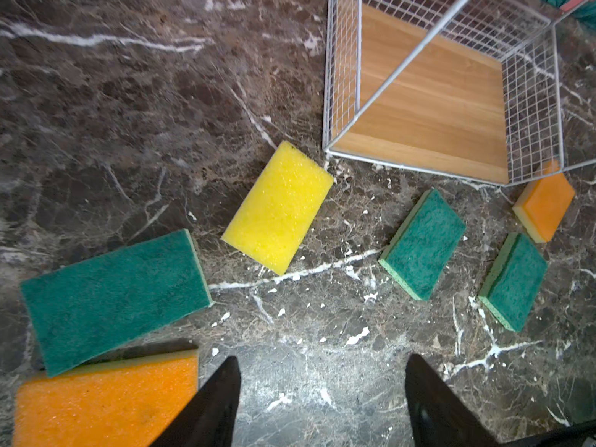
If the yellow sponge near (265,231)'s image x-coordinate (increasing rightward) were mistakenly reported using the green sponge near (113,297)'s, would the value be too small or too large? too small
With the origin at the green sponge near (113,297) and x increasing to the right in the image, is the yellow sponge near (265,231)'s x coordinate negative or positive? positive
